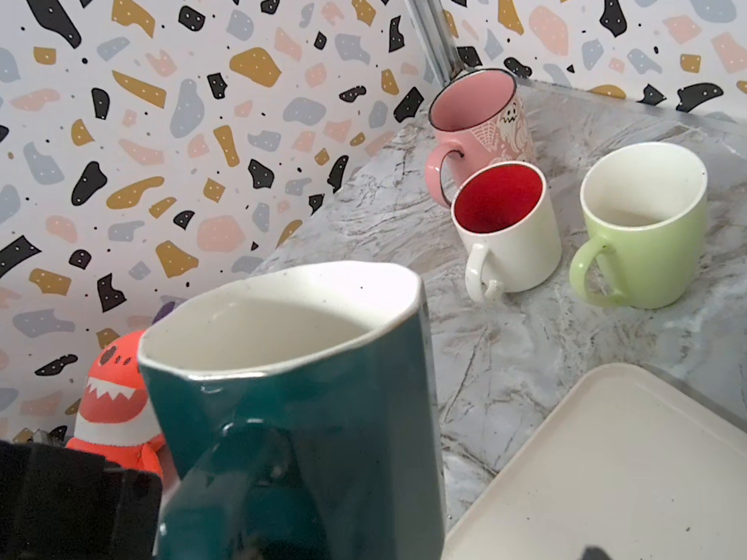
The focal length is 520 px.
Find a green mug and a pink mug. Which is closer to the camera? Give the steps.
Green mug: pixel (642, 194), depth ≈ 39.8 cm
Pink mug: pixel (488, 129), depth ≈ 45.7 cm
Depths: 39.8 < 45.7
Closer: green mug
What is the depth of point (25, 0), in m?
0.502
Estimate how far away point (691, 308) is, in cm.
40.6
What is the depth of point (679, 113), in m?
0.557
